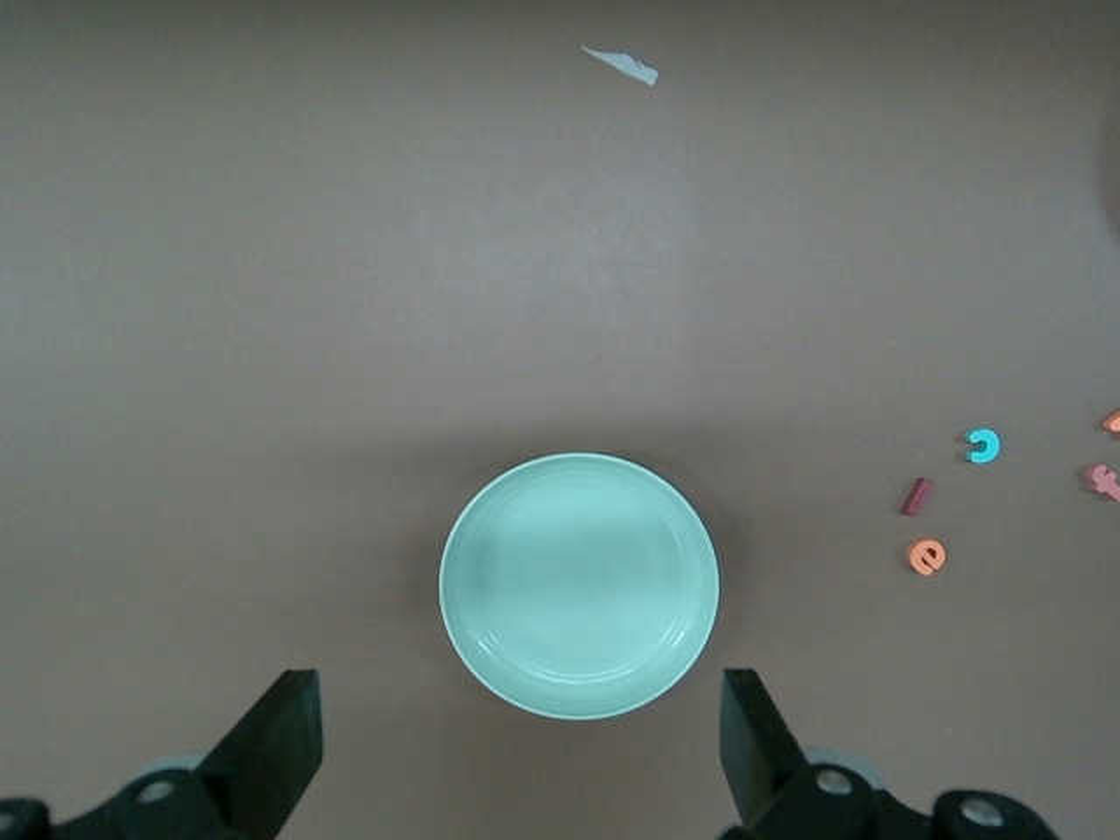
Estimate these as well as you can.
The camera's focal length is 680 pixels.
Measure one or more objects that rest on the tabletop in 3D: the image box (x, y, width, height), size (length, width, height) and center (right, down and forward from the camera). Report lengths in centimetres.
turquoise plate: [439, 453, 280, 266]; [19.0, 18.9, 2.2]; [1.4, 12.0, 49.0] cm

